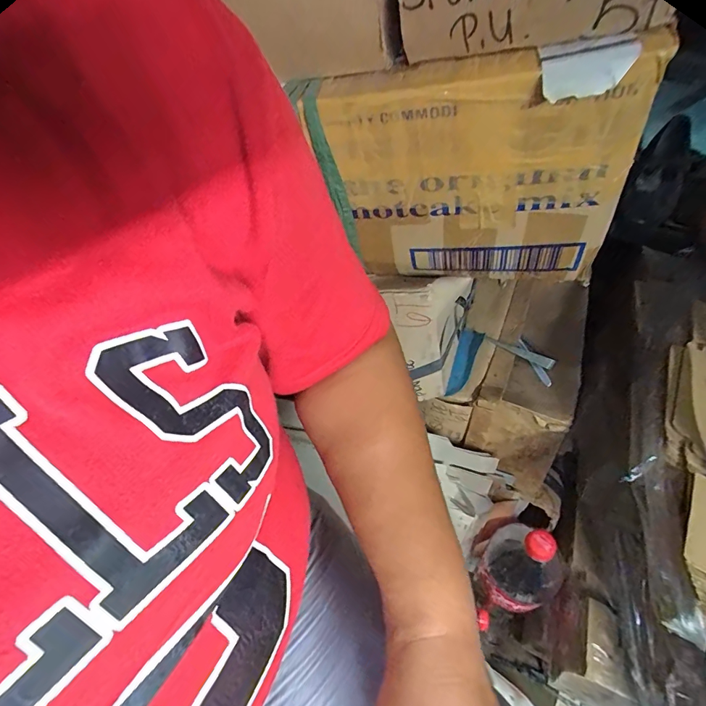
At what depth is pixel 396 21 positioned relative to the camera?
0.29 metres

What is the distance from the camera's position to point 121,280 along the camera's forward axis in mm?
131

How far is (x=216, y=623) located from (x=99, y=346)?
13.0cm

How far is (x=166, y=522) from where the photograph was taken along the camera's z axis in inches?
5.37

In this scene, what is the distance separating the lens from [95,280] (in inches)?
5.02

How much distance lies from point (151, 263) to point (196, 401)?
0.05 meters

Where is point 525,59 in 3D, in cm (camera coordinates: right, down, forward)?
(11.4, -19.4, 26.9)

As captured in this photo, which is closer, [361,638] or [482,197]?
[361,638]

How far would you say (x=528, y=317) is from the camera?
59.1 centimetres

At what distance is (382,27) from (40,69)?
26.4 centimetres

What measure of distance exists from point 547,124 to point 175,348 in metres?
0.28

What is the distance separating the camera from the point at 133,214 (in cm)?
13.3

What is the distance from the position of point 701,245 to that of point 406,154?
21.35 inches

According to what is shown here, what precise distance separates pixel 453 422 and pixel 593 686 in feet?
1.06

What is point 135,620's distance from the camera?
12.8cm

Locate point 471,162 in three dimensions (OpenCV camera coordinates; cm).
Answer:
(9.3, -14.9, 32.0)

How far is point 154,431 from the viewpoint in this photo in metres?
0.14

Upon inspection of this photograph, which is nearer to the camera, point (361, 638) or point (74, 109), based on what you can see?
point (74, 109)

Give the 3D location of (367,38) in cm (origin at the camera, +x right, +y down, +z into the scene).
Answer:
(1.1, -23.7, 30.6)

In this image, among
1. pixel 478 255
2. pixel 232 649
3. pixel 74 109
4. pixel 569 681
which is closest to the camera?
pixel 74 109

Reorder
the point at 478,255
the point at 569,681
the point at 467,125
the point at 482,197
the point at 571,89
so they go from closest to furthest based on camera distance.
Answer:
the point at 571,89, the point at 467,125, the point at 482,197, the point at 478,255, the point at 569,681

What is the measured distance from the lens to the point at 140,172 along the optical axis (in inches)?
5.27

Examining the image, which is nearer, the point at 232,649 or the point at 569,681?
the point at 232,649
